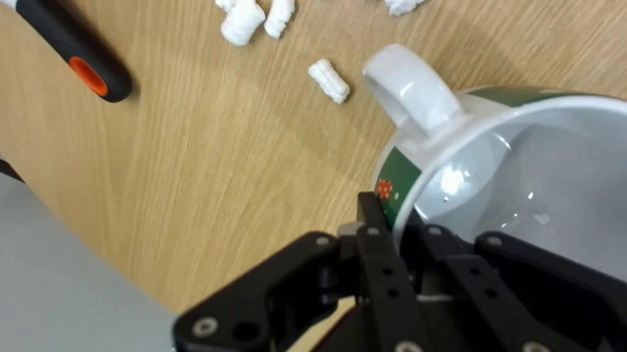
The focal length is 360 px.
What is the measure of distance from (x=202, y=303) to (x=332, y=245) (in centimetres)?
4.5

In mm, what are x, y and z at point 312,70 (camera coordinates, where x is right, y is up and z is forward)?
(-2, 71, 237)

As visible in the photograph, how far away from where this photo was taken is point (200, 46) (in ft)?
0.905

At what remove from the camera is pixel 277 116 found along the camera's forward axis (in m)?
0.277

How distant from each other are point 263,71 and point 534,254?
0.694ft

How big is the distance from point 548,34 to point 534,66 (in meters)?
0.016

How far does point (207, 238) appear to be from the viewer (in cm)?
39.0

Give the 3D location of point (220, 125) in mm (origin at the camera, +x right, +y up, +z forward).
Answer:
(-82, 44, 306)

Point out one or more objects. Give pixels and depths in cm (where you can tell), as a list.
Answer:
- pale fleck [542,219]: 19.2 cm
- mug [529,166]

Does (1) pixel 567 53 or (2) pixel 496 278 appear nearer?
(2) pixel 496 278

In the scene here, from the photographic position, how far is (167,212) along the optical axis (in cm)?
39.9

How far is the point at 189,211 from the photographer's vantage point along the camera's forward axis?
15.00 inches

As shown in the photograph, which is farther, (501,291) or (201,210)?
(201,210)

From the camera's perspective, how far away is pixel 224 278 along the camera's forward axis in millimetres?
409

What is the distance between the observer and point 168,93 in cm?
31.4

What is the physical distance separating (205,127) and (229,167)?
1.59 inches

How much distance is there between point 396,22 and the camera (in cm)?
20.9

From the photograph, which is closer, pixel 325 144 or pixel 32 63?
pixel 325 144
